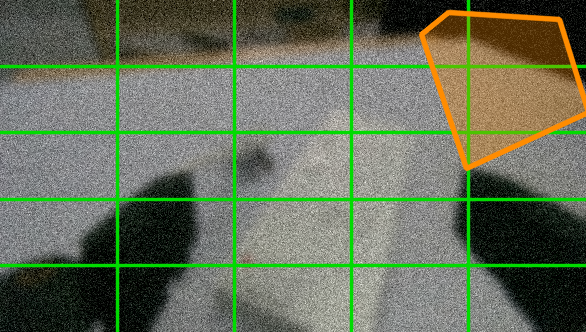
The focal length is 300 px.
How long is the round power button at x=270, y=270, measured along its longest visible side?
1.8cm
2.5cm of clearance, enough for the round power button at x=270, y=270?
yes
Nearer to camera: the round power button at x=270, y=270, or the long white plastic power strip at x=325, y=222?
the round power button
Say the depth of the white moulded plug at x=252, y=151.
24.0cm
